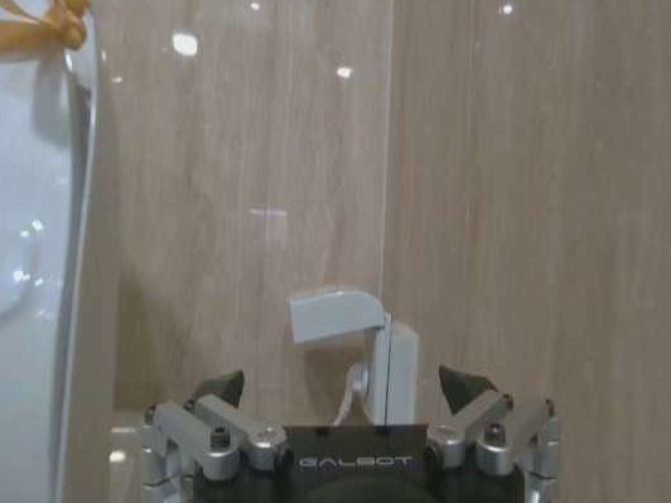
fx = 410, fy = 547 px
If you measured from the camera, would the spot at pixel <307, 223> or the spot at pixel <52, 91> be closer? -> spot at pixel <52, 91>
Which has the larger depth value, the spot at pixel <8, 155> or the spot at pixel <541, 246>? -> spot at pixel <541, 246>
The spot at pixel <617, 337>: more than 10 cm from the lens or not? -> yep
From where this photo was taken, how far away is the spot at pixel <652, 347> in centimeters? Just the number. -> 21.8
What's the camera depth reading for the spot at pixel <534, 254> in centimeters? Just the number. -> 31.5
distance the spot at pixel <534, 254> and the spot at pixel <52, 91>
Use centimeters. Just the number. -> 34.9
